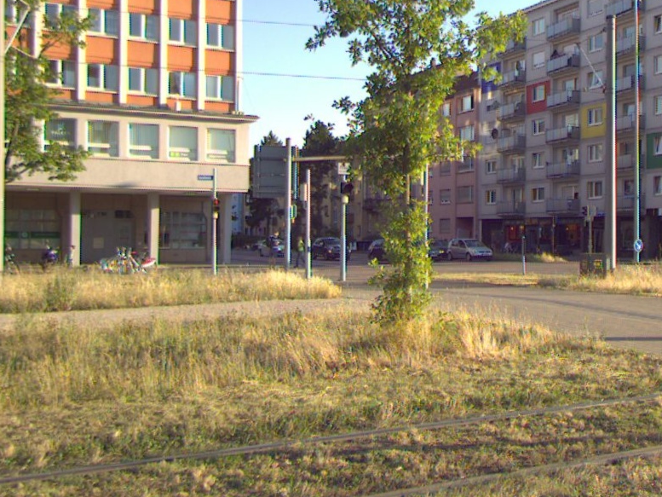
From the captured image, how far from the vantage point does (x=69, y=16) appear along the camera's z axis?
129 ft

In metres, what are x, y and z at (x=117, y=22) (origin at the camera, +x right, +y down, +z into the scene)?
(-11.19, -11.54, 46.00)

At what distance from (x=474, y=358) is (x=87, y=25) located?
4096 cm

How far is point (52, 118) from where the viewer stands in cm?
4497

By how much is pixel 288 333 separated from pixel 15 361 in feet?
10.2

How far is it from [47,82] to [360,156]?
38.7 m

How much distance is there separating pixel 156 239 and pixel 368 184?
4494 centimetres

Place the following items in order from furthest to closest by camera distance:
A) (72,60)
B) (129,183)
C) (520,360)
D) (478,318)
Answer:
(129,183)
(72,60)
(478,318)
(520,360)

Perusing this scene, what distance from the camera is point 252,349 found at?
10383 mm

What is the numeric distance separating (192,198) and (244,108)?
834 cm

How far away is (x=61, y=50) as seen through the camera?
45193mm

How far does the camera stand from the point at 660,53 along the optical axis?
57.4 metres

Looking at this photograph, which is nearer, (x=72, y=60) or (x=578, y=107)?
(x=72, y=60)

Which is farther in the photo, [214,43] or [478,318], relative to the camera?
[214,43]

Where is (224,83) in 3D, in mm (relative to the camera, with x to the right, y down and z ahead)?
(-6101, -9311, 50036)

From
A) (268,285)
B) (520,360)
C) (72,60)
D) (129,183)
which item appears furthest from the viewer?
(129,183)

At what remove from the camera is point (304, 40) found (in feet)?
32.8

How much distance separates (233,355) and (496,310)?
5.41m

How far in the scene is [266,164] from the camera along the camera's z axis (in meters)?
42.0

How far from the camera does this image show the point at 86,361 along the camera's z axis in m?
9.79

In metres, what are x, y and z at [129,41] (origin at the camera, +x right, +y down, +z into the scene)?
(-10.65, -10.69, 46.40)

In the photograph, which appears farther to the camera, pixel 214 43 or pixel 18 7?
pixel 214 43

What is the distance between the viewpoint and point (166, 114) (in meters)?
46.8
